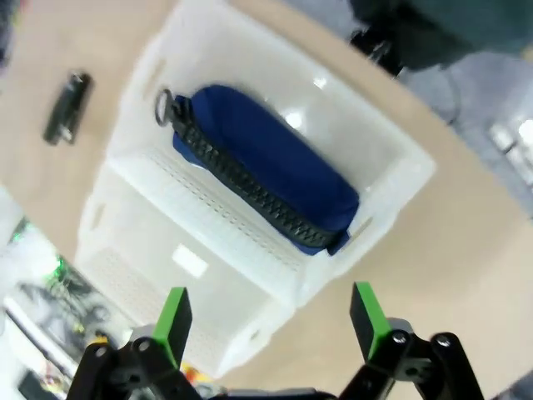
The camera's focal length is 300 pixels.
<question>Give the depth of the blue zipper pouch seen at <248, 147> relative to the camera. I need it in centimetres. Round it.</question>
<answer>28</answer>
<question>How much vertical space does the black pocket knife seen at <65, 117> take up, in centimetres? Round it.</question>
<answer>5</answer>
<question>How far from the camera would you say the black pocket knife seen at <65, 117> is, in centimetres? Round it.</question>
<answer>37</answer>
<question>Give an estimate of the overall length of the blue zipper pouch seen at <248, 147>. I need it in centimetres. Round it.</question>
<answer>21</answer>
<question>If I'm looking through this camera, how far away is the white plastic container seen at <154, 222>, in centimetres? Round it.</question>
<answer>43</answer>
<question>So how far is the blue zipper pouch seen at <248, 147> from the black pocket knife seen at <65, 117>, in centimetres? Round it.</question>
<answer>31</answer>
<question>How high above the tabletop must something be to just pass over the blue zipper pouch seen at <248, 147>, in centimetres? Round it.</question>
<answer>10</answer>
